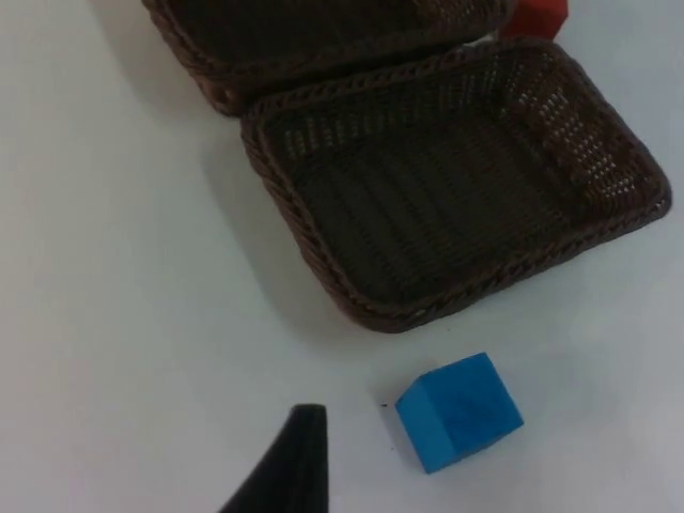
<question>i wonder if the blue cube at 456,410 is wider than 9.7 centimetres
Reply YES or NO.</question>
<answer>NO.</answer>
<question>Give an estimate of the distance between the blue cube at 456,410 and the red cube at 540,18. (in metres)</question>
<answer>As the crow flies, the blue cube at 456,410 to the red cube at 540,18 is 0.411 metres.</answer>
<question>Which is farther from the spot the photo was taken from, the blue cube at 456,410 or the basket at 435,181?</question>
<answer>Looking at the blue cube at 456,410 and the basket at 435,181, the one further back is the basket.</answer>
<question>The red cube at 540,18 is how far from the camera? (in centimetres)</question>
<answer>From where the picture was taken, the red cube at 540,18 is about 61.5 centimetres away.</answer>
